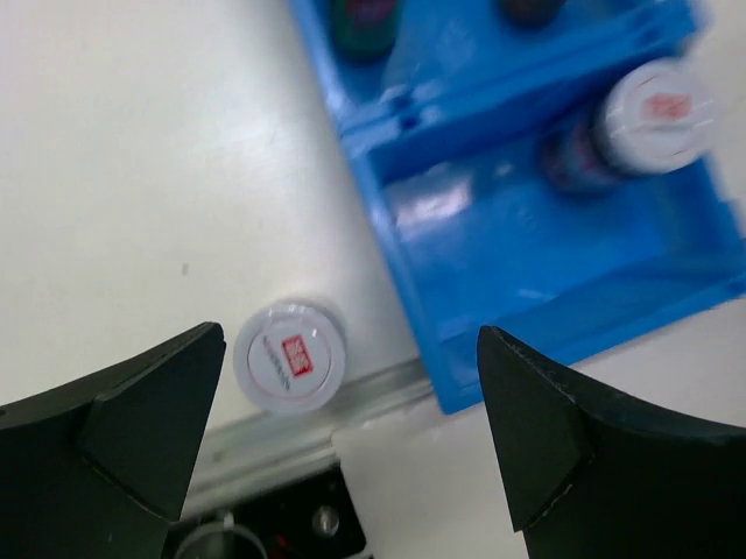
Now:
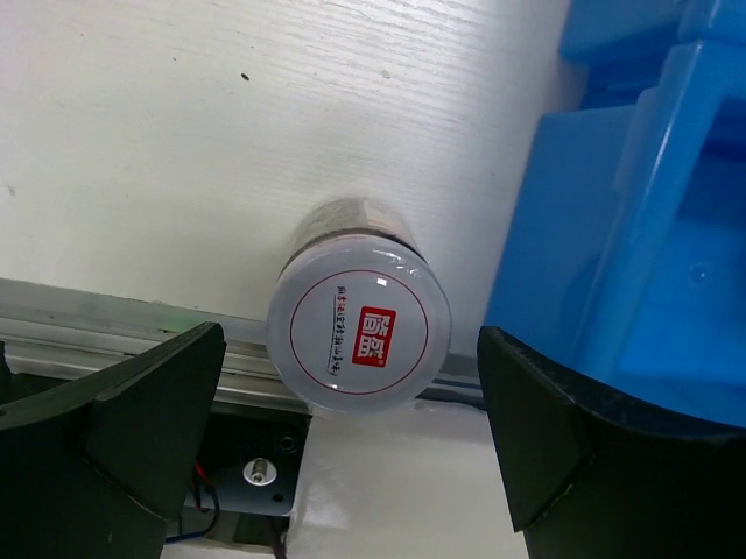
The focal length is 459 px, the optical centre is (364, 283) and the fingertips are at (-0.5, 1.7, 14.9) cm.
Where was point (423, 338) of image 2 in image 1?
[325, 343]
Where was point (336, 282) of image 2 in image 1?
[261, 335]
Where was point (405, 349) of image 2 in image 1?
[319, 354]
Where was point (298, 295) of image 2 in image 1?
[245, 352]
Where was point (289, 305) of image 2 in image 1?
[243, 360]
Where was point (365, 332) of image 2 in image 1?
[291, 355]
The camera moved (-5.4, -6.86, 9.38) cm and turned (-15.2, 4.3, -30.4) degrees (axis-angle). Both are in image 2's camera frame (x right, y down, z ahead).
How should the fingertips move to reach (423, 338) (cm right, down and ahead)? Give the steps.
In image 1: (325, 343)
Lens distortion: small
With the camera's turn undone = (325, 343) rotated by (15.2, -4.3, 30.4) degrees = (298, 188)
Shift in y = 188 − 338 = -150 px
Pixels from centre = 188 − 283 = -95 px
Depth = (focal length × move down − pixels from centre × move ahead) / shift = (459 × (-6.86) − (-95) × 9.38) / (-150) = (-3148.74 − (-891.1)) / (-150) = -2257.64 / (-150) = 15.1 cm
Right of the camera = (x − centre x) × depth / focal length = (423 − 364) × 15.1 / 459 = 1.9 cm
Down from the camera = (y − centre y) × depth / focal length = (338 − 283) × 15.1 / 459 = 1.8 cm
From the fingertips = (right, down, depth) − fingertips = (1.9, 1.8, 15.1) − (-0.5, 1.7, 14.9) = (2.4, 0.1, 0.2) cm
Is that point where the fingertips would close? maybe
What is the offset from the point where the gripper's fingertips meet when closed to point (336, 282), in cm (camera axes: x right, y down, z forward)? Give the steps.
In image 1: (261, 335)
Lens distortion: small
With the camera's turn undone = (261, 335) rotated by (15.2, -4.3, 30.4) degrees = (243, 146)
Shift in y = 146 − 282 = -136 px
Pixels from centre = 146 − 283 = -137 px
Depth = (focal length × move down − pixels from centre × move ahead) / shift = (459 × (-6.86) − (-137) × 9.38) / (-136) = (-3148.74 − (-1285.06)) / (-136) = -1863.68 / (-136) = 13.7 cm
Right of the camera = (x − centre x) × depth / focal length = (336 − 364) × 13.7 / 459 = -0.8 cm
Down from the camera = (y − centre y) × depth / focal length = (282 − 283) × 13.7 / 459 = 0.0 cm
From the fingertips = (right, down, depth) − fingertips = (-0.8, 0.0, 13.7) − (-0.5, 1.7, 14.9) = (-0.3, -1.7, -1.2) cm
Is that point where the fingertips would close? no
